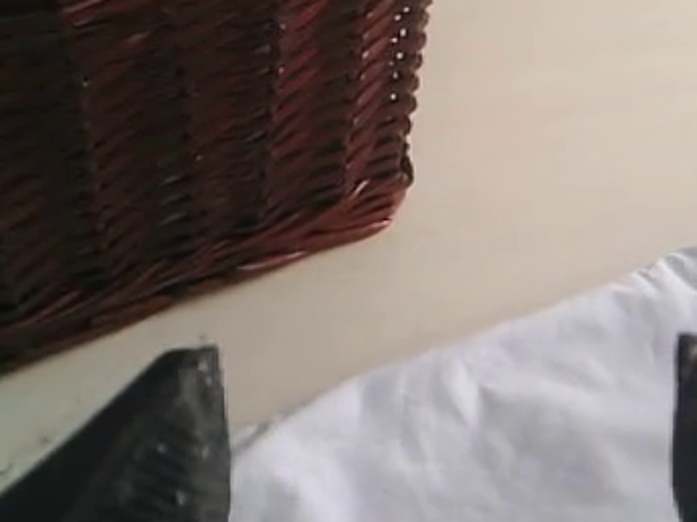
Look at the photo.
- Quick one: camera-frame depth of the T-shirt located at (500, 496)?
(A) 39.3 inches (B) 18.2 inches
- (B) 18.2 inches
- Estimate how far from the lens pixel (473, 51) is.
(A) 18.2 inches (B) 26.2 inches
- (B) 26.2 inches
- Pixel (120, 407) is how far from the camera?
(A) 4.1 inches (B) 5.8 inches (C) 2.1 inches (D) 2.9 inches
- (A) 4.1 inches
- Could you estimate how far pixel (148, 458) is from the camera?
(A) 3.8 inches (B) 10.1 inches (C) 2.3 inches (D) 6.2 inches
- (A) 3.8 inches
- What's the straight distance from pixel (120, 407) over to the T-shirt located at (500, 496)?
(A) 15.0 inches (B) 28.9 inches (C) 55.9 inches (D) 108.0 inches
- (A) 15.0 inches
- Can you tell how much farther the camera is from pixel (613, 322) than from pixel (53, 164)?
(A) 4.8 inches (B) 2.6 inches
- (A) 4.8 inches
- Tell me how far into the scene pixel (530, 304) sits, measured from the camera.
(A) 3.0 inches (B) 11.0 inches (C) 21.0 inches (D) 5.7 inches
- (C) 21.0 inches
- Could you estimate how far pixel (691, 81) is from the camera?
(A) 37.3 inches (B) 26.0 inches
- (B) 26.0 inches
